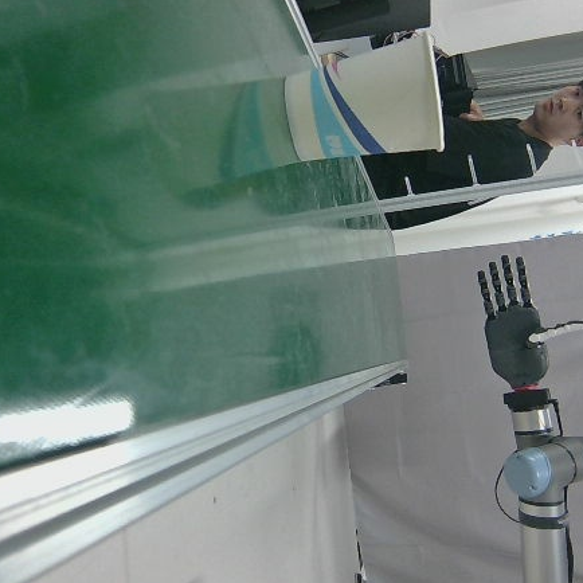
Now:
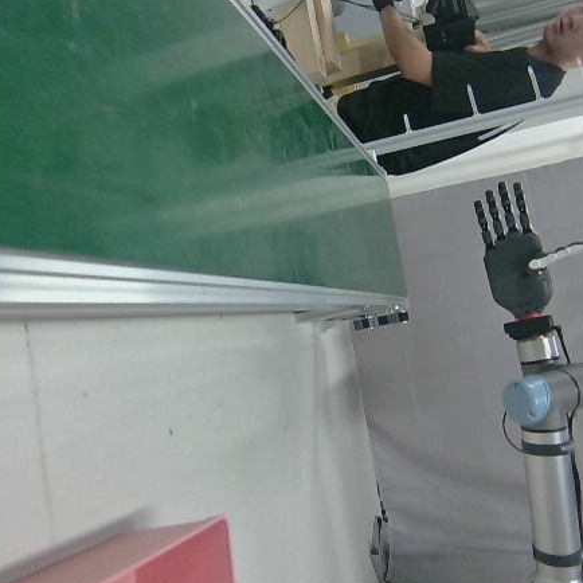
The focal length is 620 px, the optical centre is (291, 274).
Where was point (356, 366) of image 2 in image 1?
[344, 419]
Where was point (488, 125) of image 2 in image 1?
[486, 195]
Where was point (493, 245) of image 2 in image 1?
[494, 315]
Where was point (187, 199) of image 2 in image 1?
[326, 310]
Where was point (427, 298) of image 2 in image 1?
[419, 358]
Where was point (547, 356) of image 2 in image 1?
[541, 427]
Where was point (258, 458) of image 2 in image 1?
[275, 521]
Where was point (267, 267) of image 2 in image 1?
[355, 360]
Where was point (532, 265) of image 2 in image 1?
[532, 338]
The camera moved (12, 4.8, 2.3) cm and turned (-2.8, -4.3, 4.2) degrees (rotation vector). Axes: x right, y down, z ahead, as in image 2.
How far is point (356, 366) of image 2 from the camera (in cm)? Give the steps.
In image 1: (344, 419)
Lens distortion: small
Without the rotation = (344, 419) rotated by (2.8, 4.3, -4.2) degrees = (400, 383)
Disparity in x = 400 - 356 = 44 px
Pixels from centre = 400 - 291 = 109 px
Depth = (focal length * move right - pixels from centre * move ahead) / disparity = (620 * 12 - 109 * 2.3) / 44 = (7440 - 250.7) / 44 = 7189.3 / 44 = 163.4 cm
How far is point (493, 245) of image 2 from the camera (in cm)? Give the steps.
In image 1: (494, 315)
Lens distortion: small
Without the rotation = (494, 315) rotated by (2.8, 4.3, -4.2) degrees = (548, 268)
Disparity in x = 548 - 493 = 55 px
Pixels from centre = 548 - 291 = 257 px
Depth = (focal length * move right - pixels from centre * move ahead) / disparity = (620 * 12 - 257 * 2.3) / 55 = (7440 - 591.1) / 55 = 6848.9 / 55 = 124.5 cm
